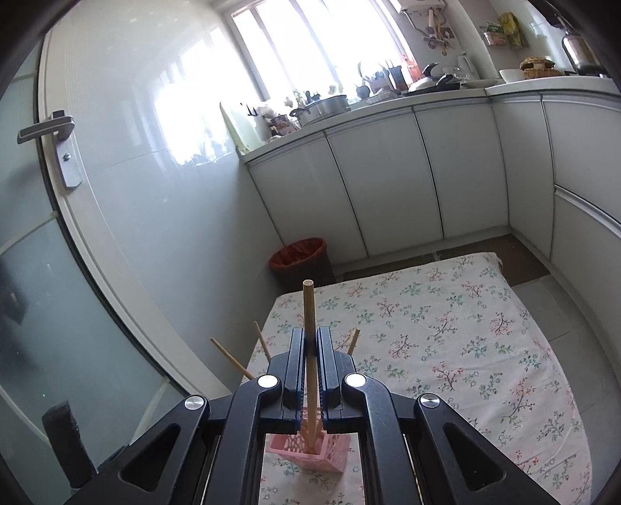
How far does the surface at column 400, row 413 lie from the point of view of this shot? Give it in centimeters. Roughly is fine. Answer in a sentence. The camera is separated from the surface at column 400, row 413 by 6 centimeters.
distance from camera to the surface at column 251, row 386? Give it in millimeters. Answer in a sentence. The camera is separated from the surface at column 251, row 386 by 75 millimeters.
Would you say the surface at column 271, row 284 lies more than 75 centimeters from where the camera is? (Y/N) Y
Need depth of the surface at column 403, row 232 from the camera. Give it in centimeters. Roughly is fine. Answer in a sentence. The camera sees the surface at column 403, row 232 at a depth of 107 centimeters.
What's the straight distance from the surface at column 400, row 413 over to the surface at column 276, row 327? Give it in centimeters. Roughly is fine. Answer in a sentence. The distance separating the surface at column 400, row 413 and the surface at column 276, row 327 is roughly 55 centimeters.
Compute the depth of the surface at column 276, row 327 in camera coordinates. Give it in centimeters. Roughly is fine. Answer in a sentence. From where the picture was taken, the surface at column 276, row 327 is about 59 centimeters away.
